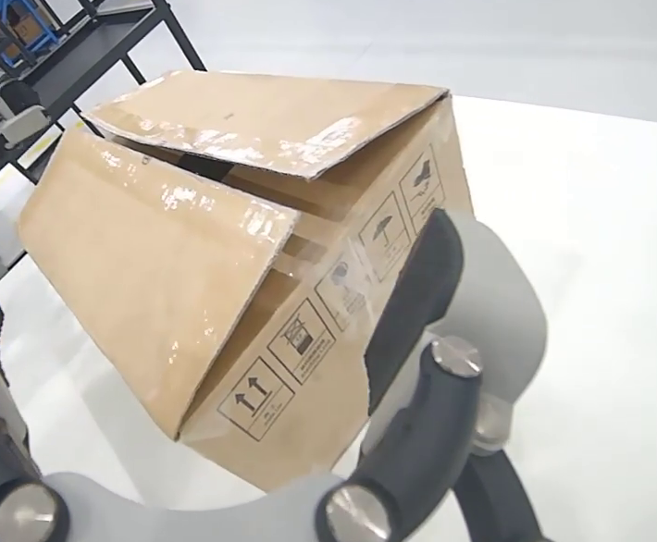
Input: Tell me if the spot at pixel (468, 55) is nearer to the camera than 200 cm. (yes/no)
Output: yes
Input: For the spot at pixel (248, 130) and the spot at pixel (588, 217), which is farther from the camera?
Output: the spot at pixel (588, 217)
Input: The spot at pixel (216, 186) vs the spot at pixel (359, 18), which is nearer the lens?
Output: the spot at pixel (216, 186)
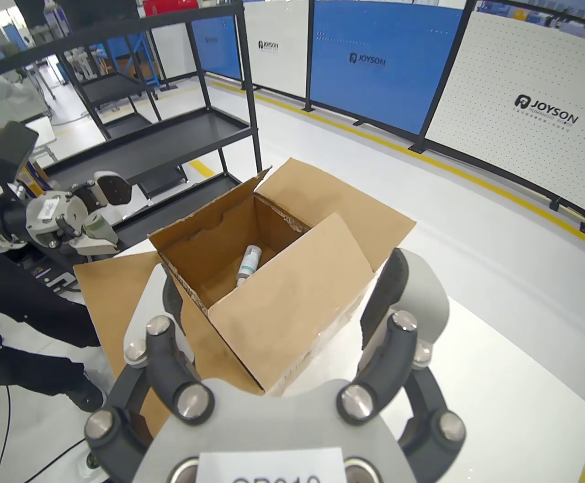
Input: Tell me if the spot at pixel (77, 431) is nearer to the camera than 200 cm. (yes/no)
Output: yes
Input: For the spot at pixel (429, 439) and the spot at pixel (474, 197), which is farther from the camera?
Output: the spot at pixel (474, 197)
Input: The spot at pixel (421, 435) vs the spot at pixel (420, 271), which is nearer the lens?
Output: the spot at pixel (421, 435)
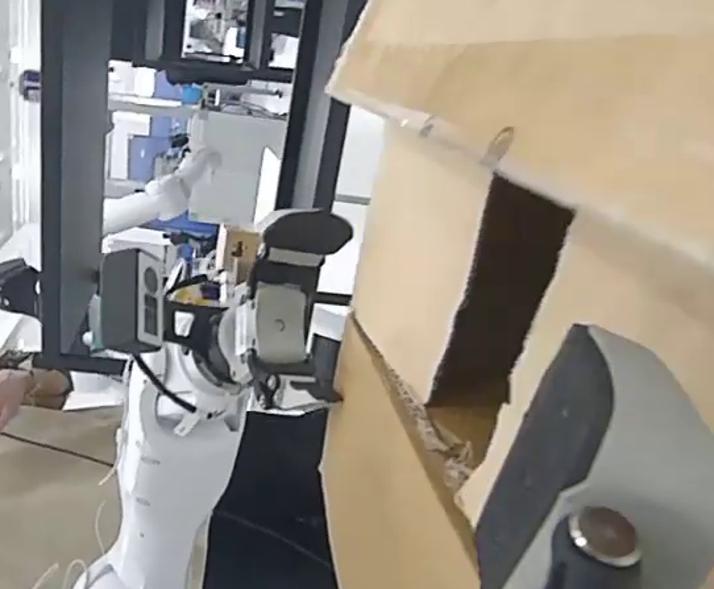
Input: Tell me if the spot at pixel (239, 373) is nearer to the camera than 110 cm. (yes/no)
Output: yes
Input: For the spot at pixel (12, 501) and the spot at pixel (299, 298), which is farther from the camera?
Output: the spot at pixel (12, 501)
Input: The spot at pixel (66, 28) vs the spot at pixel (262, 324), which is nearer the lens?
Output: the spot at pixel (262, 324)
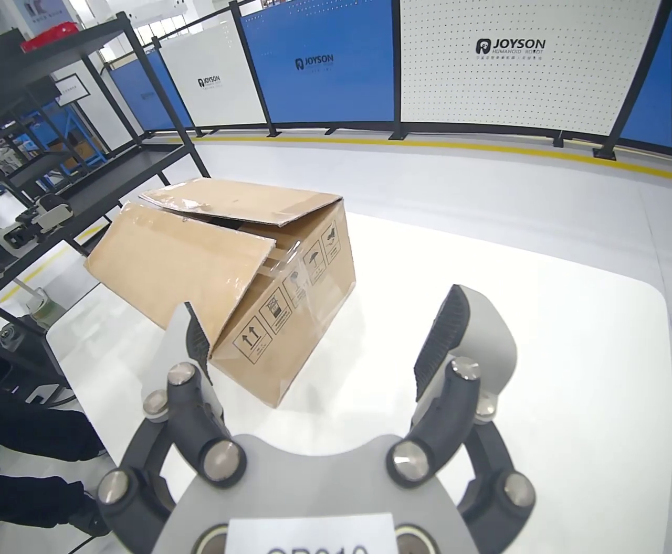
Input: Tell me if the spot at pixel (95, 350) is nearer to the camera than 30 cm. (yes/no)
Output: no
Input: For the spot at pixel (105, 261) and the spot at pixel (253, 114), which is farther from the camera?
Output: the spot at pixel (253, 114)
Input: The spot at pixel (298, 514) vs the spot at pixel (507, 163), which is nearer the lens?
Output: the spot at pixel (298, 514)
